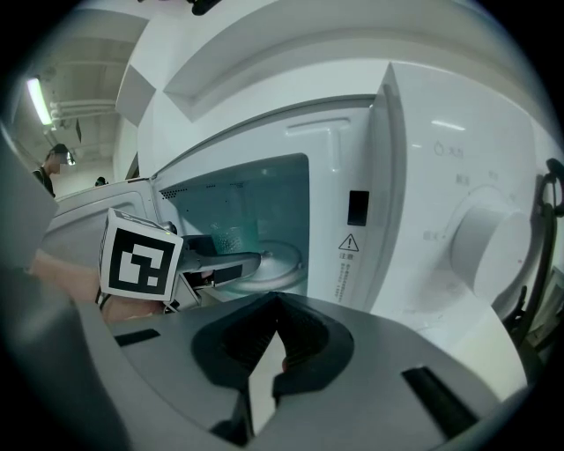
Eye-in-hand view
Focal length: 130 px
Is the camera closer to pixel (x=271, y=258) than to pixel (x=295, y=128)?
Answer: Nope.
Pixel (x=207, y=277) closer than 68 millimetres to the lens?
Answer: Nope.
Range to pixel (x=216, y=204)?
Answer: Around 345 millimetres.
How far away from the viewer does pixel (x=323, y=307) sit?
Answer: Around 79 millimetres.
